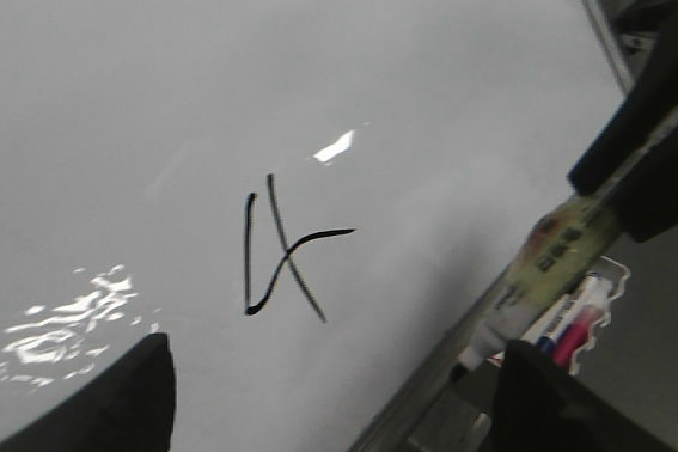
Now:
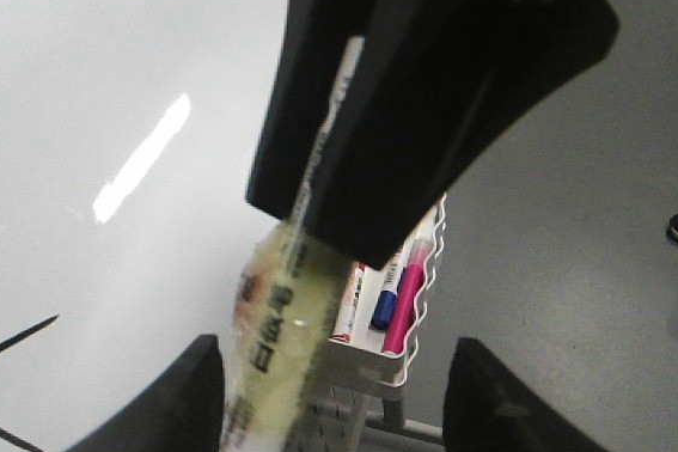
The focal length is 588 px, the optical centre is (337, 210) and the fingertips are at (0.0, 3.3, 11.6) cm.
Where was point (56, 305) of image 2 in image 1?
[360, 223]
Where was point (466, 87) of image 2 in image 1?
out of view
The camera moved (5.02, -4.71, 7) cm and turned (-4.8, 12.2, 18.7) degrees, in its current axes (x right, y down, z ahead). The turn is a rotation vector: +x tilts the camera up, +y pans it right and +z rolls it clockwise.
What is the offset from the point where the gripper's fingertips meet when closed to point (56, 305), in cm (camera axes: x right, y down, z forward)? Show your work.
Match in image 1: (360, 223)
Lens distortion: small
With the camera's turn undone = (360, 223) rotated by (4.8, -12.2, -18.7) degrees = (231, 187)
Disparity in x = 231 - 56 = 175 px
Pixels from centre = 231 - 337 = -106 px
Depth = (focal length * move right - pixels from centre * move ahead) / disparity = (588 * 5.02 - (-106) * 7) / 175 = (2951.76 - (-742)) / 175 = 3693.76 / 175 = 21.1 cm
Right of the camera ≈ -9.9 cm
Down from the camera ≈ 3.4 cm
Offset = (right, down, depth) - fingertips = (-9.9, 3.4, 21.1) - (0.0, 3.3, 11.6) = (-9.9, 0.1, 9.5) cm
Would closing now pinch that exact spot? no
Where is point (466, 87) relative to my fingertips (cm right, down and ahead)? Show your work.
Match in image 1: out of view, so can't triangulate
Depth ≈ 12.0 cm
Right of the camera = (x - centre x) * depth / focal length = (466 - 337) * 12.0 / 588 = 2.6 cm
Down from the camera = (y - centre y) * depth / focal length = (87 - 210) * 12.0 / 588 = -2.5 cm
Offset = (right, down, depth) - fingertips = (2.6, -2.5, 12.0) - (0.0, 3.3, 11.6) = (2.6, -5.8, 0.4) cm
Would closing now pinch that exact spot? no
